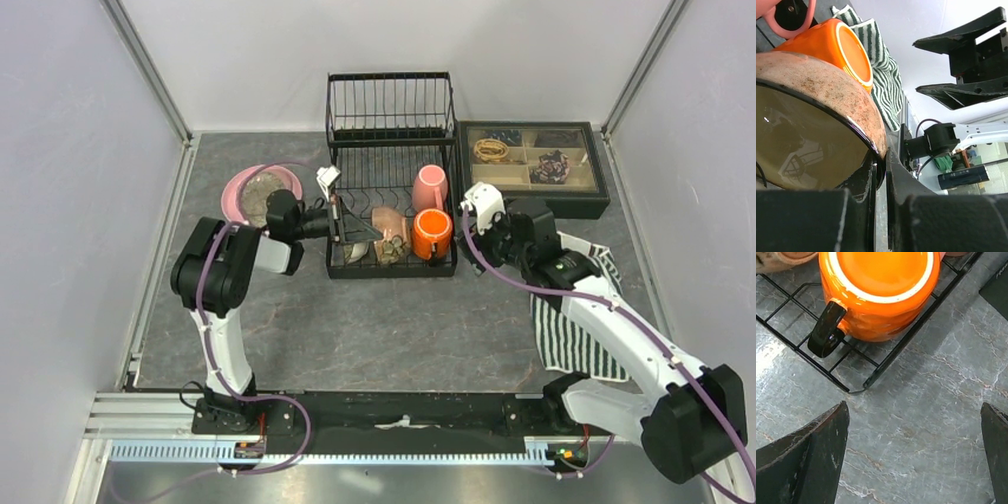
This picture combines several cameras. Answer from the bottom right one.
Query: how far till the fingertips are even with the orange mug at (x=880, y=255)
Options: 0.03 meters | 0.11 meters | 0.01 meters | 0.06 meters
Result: 0.11 meters
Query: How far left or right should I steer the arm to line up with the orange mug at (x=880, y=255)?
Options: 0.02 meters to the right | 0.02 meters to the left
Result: 0.02 meters to the left
